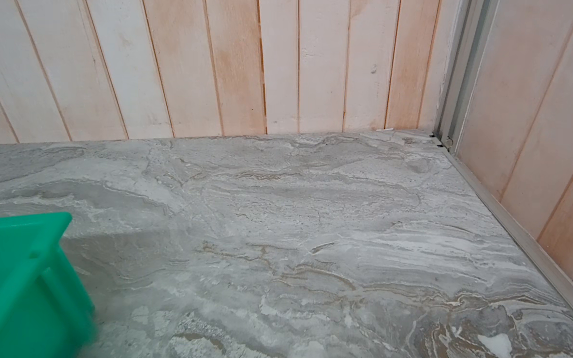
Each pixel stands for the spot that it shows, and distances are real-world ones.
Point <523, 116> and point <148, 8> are 0.458 meters apart.
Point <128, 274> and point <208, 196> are 0.113 meters apart.
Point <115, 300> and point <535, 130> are 0.433 meters apart.
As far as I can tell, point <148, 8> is 0.423 meters from the camera.
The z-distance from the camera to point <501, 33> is 0.371 meters.
